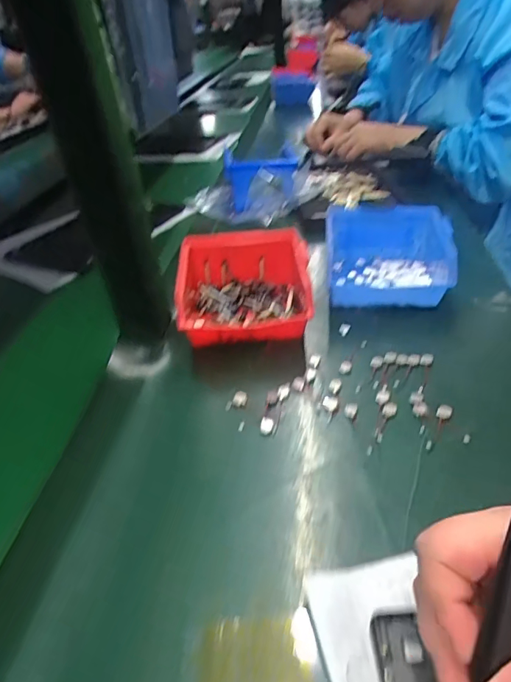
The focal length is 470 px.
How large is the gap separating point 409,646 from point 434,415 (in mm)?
170

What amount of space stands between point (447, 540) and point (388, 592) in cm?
8.2

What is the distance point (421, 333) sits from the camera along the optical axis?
17.75 inches

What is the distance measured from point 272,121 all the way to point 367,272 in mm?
1153

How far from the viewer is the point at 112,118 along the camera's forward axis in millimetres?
348

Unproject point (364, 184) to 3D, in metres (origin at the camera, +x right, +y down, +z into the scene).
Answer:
(0.169, -0.242, 0.729)

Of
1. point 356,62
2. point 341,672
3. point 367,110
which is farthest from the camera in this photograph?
point 356,62

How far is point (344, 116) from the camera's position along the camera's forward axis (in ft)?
3.057

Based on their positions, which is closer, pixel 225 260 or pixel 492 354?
pixel 492 354

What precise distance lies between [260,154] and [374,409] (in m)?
1.124

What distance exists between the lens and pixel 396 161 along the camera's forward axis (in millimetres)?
761

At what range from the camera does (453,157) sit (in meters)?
0.721

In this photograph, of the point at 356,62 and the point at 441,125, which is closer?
the point at 441,125

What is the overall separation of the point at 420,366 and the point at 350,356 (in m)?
0.060

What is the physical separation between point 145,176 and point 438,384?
0.814 meters

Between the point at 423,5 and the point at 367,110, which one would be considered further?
the point at 367,110

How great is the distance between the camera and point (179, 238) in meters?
0.741

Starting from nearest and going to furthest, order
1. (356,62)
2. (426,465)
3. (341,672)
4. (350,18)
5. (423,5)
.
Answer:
(341,672), (426,465), (423,5), (356,62), (350,18)

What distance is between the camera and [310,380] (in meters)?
0.401

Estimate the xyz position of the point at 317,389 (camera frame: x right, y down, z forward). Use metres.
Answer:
(0.052, 0.041, 0.393)

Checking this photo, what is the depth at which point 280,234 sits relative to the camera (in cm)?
49.1

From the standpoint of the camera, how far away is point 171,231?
2.392 ft

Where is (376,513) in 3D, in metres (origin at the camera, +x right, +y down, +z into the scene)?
(0.076, 0.109, 0.296)
